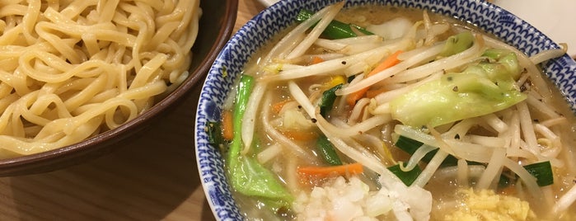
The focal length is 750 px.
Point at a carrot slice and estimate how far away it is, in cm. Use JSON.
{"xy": [331, 170], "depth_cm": 34.5}
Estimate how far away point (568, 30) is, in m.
0.47
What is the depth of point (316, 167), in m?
0.35
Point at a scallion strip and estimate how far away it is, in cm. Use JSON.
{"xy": [334, 27], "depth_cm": 39.5}
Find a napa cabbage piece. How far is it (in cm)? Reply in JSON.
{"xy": [462, 92], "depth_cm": 34.2}
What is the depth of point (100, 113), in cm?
38.5
